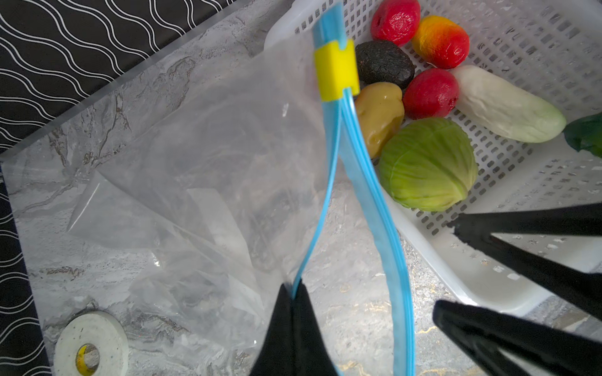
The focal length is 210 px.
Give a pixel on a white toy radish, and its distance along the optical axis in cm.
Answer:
(508, 104), 24.2 cm

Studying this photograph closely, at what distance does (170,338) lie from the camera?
0.313 metres

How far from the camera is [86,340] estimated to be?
1.050 feet

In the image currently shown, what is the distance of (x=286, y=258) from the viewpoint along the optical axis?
306mm

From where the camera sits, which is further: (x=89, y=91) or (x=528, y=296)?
(x=89, y=91)

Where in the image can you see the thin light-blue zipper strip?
(364, 182)

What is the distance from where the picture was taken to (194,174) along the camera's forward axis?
13.41 inches

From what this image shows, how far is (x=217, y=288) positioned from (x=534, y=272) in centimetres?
33.5

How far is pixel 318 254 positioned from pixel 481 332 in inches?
9.00

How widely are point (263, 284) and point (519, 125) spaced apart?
1.216ft

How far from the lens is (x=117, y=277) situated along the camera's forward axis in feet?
1.103

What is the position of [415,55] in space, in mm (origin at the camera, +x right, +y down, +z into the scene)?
(179, -169, 315)

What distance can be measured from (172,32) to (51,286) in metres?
0.460

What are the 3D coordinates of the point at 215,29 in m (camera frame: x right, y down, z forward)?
(-0.140, -0.240, 0.369)

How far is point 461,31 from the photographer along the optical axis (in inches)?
10.38

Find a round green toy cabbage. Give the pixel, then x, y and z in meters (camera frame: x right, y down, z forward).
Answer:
(426,164), at (0.130, -0.010, 0.209)

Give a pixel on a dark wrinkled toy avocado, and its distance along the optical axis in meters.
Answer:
[382, 63], 0.272 meters

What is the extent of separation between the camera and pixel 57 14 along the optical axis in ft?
0.982

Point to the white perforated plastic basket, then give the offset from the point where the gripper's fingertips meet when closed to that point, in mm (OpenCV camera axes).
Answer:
(521, 39), offset (260, -197, 146)

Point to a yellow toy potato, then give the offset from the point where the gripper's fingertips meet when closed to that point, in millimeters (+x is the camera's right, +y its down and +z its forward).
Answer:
(379, 113), offset (103, -122, 162)

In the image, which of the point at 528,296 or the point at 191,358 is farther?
the point at 191,358

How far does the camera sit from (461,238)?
131mm

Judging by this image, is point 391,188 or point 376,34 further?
point 376,34
